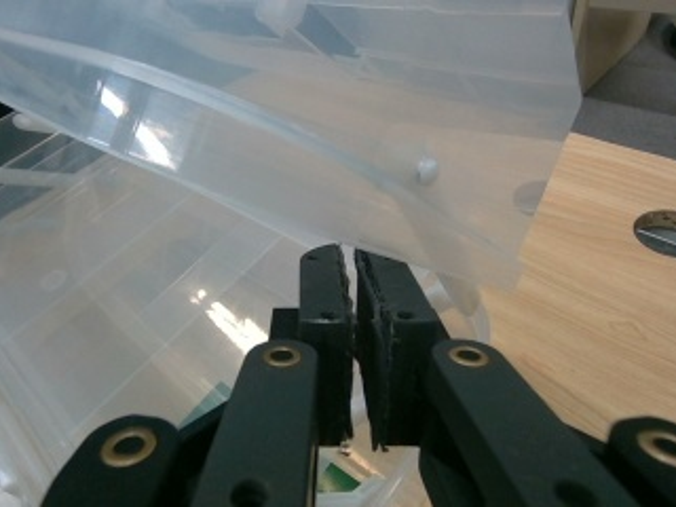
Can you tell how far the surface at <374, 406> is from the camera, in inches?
Its depth is about 3.4 in.
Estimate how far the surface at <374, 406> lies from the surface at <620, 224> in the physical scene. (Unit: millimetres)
Estimated: 343 mm.
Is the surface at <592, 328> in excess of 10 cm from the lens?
Yes.
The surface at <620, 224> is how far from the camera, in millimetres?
The camera is 356 mm from the surface at <620, 224>.
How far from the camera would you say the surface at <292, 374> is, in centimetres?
The depth is 6.7 cm.
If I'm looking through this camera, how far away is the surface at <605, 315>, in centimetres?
It's about 30.6 cm away.
